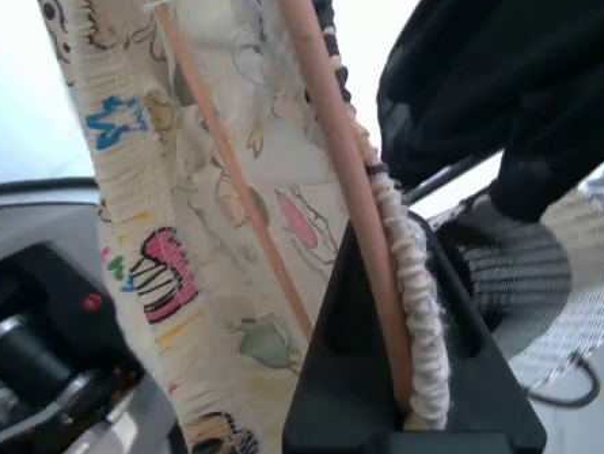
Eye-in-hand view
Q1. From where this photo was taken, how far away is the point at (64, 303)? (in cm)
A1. 74.6 centimeters.

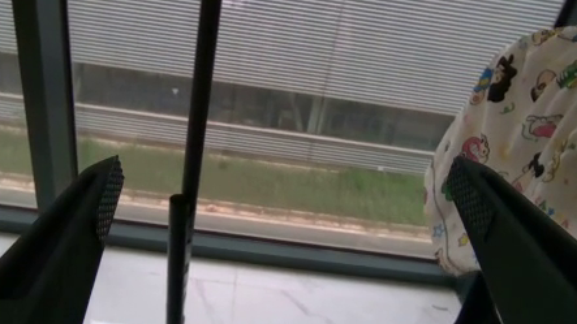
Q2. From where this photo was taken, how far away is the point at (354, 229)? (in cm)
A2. 140.5 centimeters.

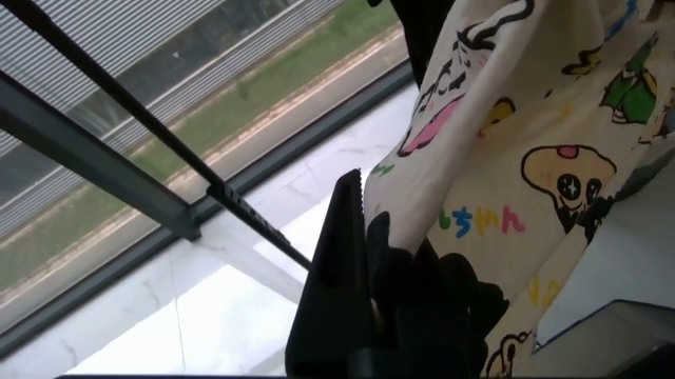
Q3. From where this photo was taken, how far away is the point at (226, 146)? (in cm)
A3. 129.0 centimeters.

